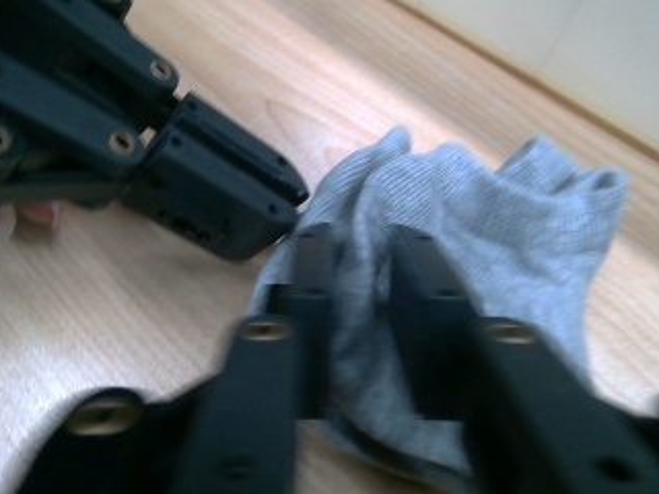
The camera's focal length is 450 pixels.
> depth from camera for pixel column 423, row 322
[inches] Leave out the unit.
2.8
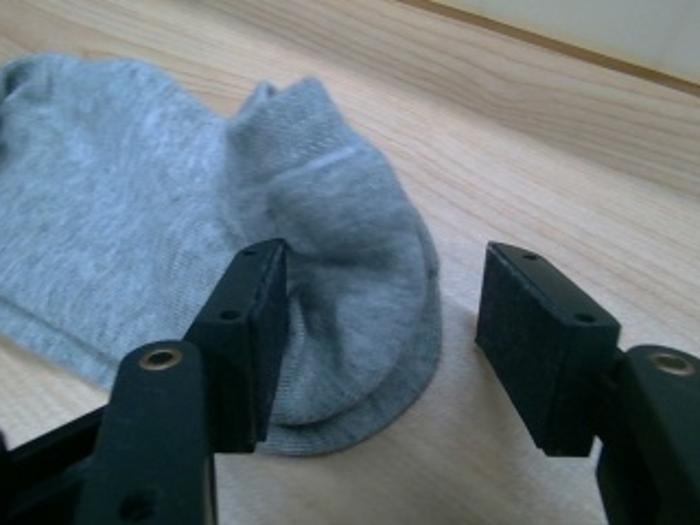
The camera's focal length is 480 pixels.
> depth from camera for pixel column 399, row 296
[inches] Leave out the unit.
3.5
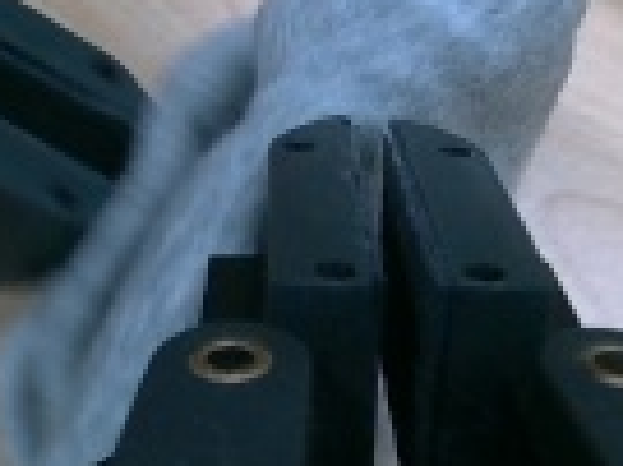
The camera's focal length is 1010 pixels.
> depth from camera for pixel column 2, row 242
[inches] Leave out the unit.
4.5
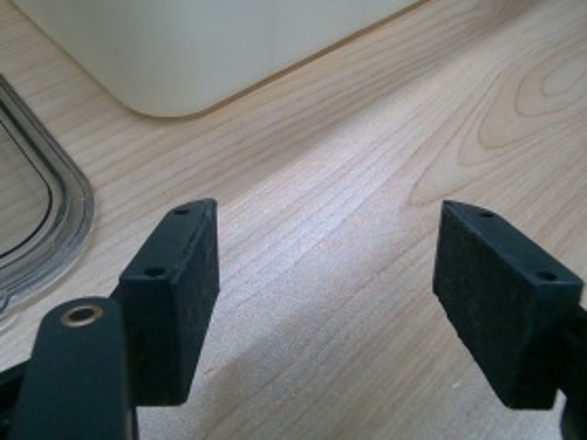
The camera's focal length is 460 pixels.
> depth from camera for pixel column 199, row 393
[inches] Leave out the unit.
4.5
